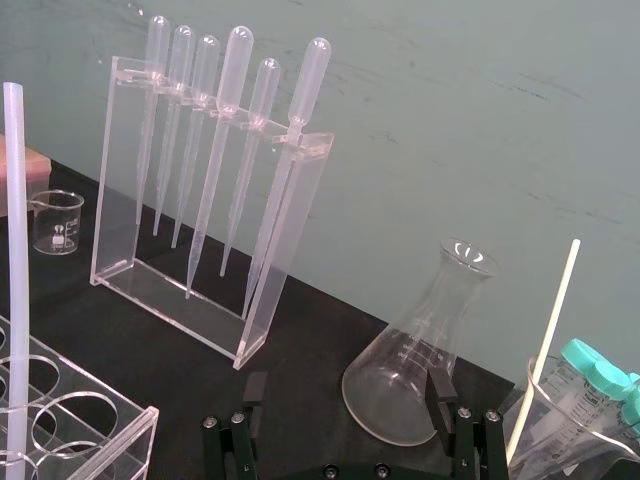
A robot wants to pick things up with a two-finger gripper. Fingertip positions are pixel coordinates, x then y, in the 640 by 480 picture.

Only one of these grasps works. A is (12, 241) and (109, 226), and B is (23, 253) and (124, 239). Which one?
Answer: A

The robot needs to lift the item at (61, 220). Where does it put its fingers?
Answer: [[16, 225], [94, 228]]

